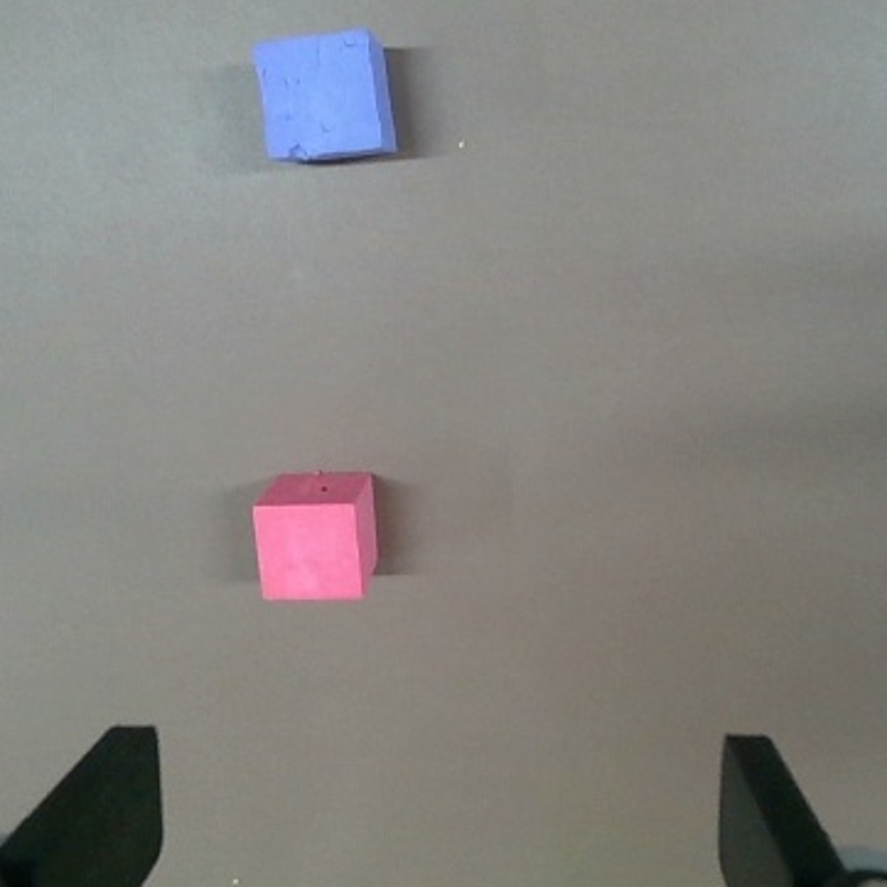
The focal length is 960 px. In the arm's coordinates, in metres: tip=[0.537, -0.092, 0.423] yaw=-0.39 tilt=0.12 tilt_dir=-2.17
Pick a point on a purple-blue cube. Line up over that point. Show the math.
Purple-blue cube: at (323, 84)
Spot straight below the gripper: (501, 385)
Error right in the picture: about -0.086 m
Error up in the picture: about 0.168 m
Picture right, in the arm's axes = (cos(yaw), sin(yaw)) = (cos(-0.39), sin(-0.39)) = (0.925, -0.380)
Picture up, in the arm's axes = (-sin(yaw), cos(yaw)) = (0.380, 0.925)
Move = error right * picture right + error up * picture up = -0.086 * (0.925, -0.380) + 0.168 * (0.380, 0.925) = (-0.016, 0.188) m
New position = tip + move = (0.537, -0.092) + (-0.016, 0.188) = (0.521, 0.096) m
Distance to move = sqrt((-0.016)^2 + 0.188^2) = 0.189 m
Lined up before moving (within 0.02 m)? 0.189 >= 0.02, so no
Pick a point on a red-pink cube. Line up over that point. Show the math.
Red-pink cube: at (315, 539)
Spot straight below the gripper: (501, 385)
Error right in the picture: about -0.108 m
Error up in the picture: about -0.079 m
Picture right, in the arm's axes = (cos(yaw), sin(yaw)) = (cos(-0.39), sin(-0.39)) = (0.925, -0.380)
Picture up, in the arm's axes = (-sin(yaw), cos(yaw)) = (0.380, 0.925)
Move = error right * picture right + error up * picture up = -0.108 * (0.925, -0.380) + (-0.079) * (0.380, 0.925) = (-0.130, -0.032) m
New position = tip + move = (0.537, -0.092) + (-0.130, -0.032) = (0.407, -0.124) m
Distance to move = sqrt((-0.130)^2 + (-0.032)^2) = 0.134 m
Lined up before moving (within 0.02 m)? 0.134 >= 0.02, so no
